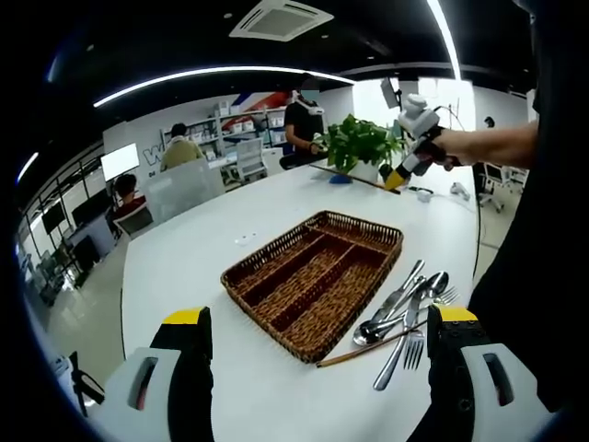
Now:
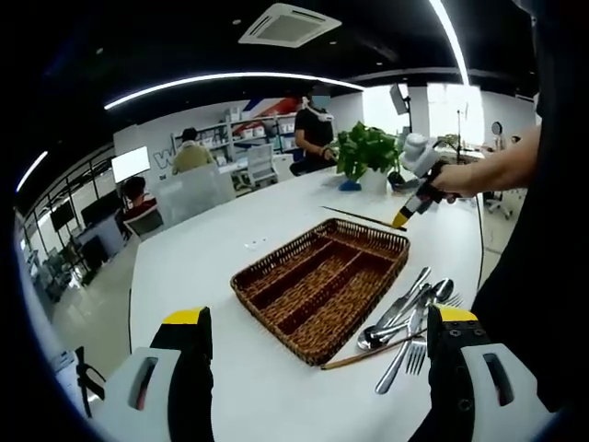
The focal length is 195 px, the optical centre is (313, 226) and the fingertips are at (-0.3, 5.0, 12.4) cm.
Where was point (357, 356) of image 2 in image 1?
[353, 352]
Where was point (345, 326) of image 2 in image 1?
[340, 321]
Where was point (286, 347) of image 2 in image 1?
[280, 345]
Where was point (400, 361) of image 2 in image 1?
[397, 356]
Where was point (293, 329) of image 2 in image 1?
[286, 325]
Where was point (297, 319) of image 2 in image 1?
[290, 315]
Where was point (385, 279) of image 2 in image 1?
[379, 272]
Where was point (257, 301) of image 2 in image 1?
[248, 298]
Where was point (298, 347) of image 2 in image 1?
[293, 344]
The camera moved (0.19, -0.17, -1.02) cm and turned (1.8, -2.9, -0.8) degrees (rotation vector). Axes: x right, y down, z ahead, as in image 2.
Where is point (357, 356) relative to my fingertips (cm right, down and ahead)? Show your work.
In image 1: (353, 352)
Lens distortion: too large to triangulate
Depth by eye ~ 24.5 cm
Right of the camera ~ 6.8 cm
Down from the camera ~ 19.9 cm
From the fingertips = (right, down, depth) - fingertips = (6.8, 19.9, 24.5) - (-0.3, 5.0, 12.4) = (7.1, 14.9, 12.1) cm
Between the fingers? no
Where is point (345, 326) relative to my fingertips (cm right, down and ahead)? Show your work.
In image 1: (340, 321)
Lens distortion: small
With the camera's turn undone = (340, 321) rotated by (-1.8, 2.9, 0.8) degrees = (349, 330)
Disparity in x = 349 - 345 = 4 px, too small to triangulate
Depth by eye ~ 25.8 cm
Right of the camera ~ 4.8 cm
Down from the camera ~ 14.8 cm
From the fingertips = (right, down, depth) - fingertips = (4.8, 14.8, 25.8) - (-0.3, 5.0, 12.4) = (5.1, 9.8, 13.4) cm
Between the fingers? no
